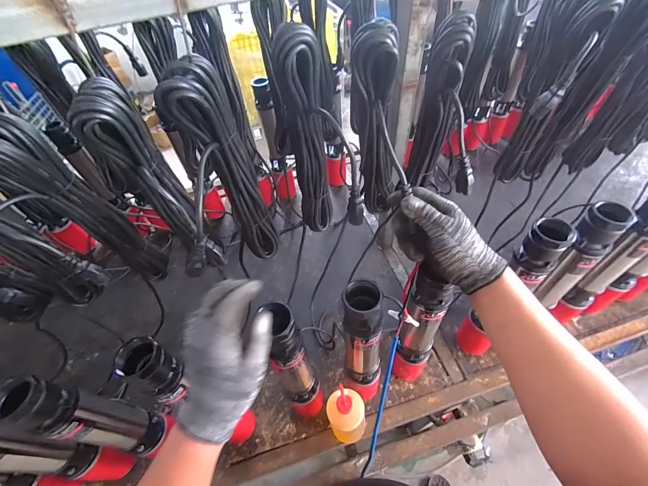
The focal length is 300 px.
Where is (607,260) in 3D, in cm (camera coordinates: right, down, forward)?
(56.9, 3.4, 59.7)

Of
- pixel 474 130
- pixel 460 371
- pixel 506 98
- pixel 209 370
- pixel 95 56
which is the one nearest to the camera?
pixel 209 370

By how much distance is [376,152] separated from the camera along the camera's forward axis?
495 mm

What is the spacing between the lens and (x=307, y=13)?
2.033ft

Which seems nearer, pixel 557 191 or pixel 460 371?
pixel 460 371

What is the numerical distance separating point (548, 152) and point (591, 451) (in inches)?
23.47

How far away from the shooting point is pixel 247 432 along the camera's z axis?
68.6cm

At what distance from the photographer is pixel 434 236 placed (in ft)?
1.19

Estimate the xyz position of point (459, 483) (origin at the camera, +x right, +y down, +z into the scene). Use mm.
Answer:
(545, 967, 1201)

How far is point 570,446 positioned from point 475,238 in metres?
0.22

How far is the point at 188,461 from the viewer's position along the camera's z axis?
316mm

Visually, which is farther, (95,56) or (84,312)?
(84,312)

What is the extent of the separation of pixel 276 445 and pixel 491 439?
3.591 ft

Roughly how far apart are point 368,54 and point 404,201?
0.19m

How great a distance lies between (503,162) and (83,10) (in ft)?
2.33

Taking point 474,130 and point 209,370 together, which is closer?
point 209,370

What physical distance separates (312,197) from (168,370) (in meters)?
0.34

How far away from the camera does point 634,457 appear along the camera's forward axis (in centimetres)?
25.1

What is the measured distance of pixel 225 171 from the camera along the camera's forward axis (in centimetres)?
43.5

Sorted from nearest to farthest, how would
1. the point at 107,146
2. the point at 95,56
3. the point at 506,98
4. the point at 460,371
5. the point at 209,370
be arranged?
the point at 209,370
the point at 107,146
the point at 95,56
the point at 460,371
the point at 506,98

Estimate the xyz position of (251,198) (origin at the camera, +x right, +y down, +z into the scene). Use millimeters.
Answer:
(-120, -74, 491)

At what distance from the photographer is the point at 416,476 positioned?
1215 mm

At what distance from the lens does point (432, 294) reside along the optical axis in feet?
1.53
